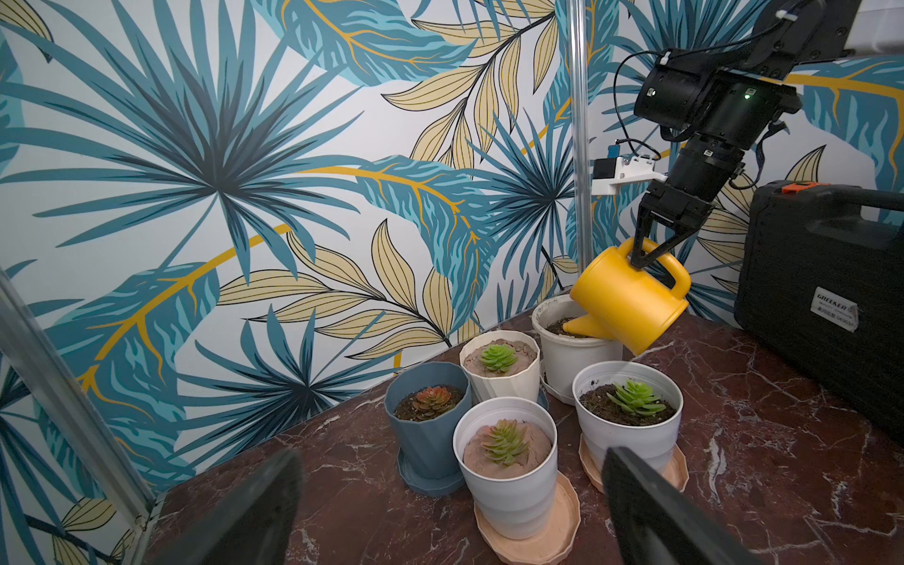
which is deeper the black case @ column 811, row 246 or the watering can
the black case

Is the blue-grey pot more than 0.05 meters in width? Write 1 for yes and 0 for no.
1

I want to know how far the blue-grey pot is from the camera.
0.440 meters

